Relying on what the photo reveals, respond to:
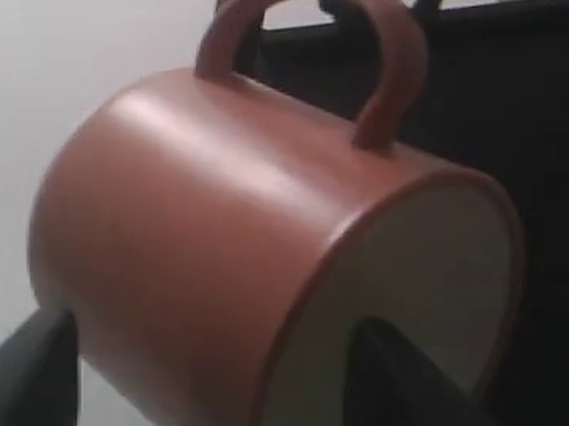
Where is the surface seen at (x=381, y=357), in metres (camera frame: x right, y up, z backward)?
(0.013, -0.019, -0.105)

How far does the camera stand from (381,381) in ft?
0.349

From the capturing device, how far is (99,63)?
0.503m

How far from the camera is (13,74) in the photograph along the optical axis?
48.6 centimetres

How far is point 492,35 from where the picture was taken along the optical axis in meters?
0.279

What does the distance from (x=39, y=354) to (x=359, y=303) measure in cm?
5.1

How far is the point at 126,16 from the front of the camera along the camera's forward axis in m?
0.537

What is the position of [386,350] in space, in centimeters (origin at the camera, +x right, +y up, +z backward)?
(1.3, -1.8, -10.5)

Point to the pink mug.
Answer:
[173, 276]

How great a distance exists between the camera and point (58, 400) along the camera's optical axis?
93 millimetres

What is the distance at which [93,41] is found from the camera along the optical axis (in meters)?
0.516

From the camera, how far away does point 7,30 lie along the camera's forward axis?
51.0cm
